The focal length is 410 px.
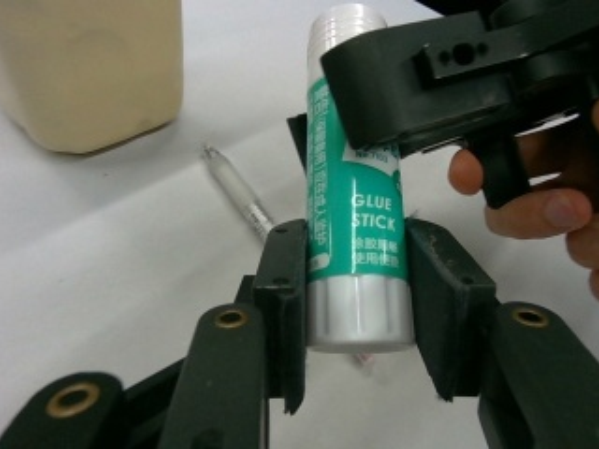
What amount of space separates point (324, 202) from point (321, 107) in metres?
0.024

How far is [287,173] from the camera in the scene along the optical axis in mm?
243

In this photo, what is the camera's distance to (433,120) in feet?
0.258

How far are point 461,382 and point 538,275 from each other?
0.188m

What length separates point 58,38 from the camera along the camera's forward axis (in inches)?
6.57

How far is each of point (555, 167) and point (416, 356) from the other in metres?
0.099

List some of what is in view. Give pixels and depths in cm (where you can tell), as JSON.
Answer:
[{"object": "thin see-through pen", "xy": [238, 191]}, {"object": "glue stick", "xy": [356, 232], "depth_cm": 8.0}]

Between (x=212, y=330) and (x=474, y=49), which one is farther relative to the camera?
(x=474, y=49)

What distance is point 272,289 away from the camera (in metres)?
0.070

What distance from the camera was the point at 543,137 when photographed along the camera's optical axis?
0.151m

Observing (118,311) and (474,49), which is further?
(118,311)

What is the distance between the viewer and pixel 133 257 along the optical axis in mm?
188

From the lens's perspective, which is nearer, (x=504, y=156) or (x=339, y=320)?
(x=339, y=320)

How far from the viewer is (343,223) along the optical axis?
8.1cm

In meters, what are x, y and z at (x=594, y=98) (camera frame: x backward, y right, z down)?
(-0.116, 0.088, -0.038)

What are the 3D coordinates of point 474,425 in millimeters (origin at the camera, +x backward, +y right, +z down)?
(-162, 72, 83)

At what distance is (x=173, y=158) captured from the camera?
23.4cm
